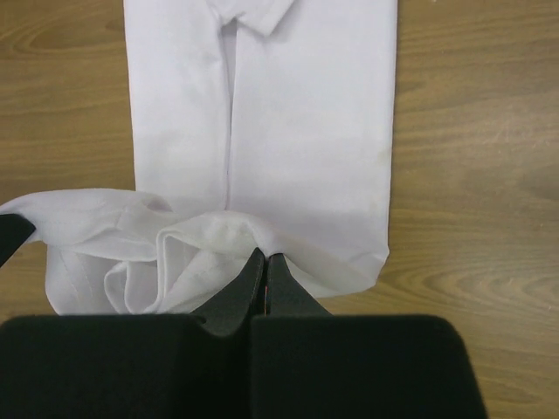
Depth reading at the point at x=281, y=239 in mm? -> 145 mm
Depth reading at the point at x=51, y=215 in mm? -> 171 mm
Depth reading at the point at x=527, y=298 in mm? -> 222 mm
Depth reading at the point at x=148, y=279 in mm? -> 187 mm
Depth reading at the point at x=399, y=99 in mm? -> 233 mm
